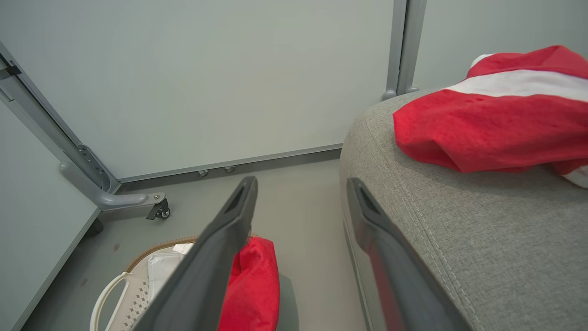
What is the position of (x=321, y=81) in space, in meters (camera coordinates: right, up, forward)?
(0.074, 0.225, 0.607)

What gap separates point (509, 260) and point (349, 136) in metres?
0.27

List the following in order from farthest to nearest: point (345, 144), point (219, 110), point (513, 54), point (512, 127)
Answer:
point (219, 110) > point (345, 144) > point (513, 54) > point (512, 127)

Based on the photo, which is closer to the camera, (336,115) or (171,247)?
(171,247)

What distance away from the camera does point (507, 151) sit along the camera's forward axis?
0.542 ft

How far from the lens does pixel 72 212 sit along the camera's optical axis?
592 mm

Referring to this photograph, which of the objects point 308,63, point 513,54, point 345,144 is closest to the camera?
point 513,54

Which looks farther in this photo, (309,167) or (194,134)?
(309,167)

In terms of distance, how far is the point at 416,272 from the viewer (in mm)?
62

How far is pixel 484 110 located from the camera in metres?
0.18

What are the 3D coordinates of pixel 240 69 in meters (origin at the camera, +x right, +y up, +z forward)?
(-0.138, 0.245, 0.577)

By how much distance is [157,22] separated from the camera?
498mm

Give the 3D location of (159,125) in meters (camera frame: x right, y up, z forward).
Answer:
(-0.399, 0.116, 0.660)

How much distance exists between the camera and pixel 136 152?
0.71m

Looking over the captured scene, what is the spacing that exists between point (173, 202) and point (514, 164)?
839 mm

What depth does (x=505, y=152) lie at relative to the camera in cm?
16.6

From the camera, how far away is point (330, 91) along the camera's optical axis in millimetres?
627

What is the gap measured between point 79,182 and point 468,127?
86.7 centimetres

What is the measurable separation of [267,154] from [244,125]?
0.411 feet

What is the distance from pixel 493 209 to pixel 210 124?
659mm

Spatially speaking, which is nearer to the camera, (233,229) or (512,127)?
(233,229)

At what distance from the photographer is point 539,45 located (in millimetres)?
561

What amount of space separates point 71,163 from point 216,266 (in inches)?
31.14
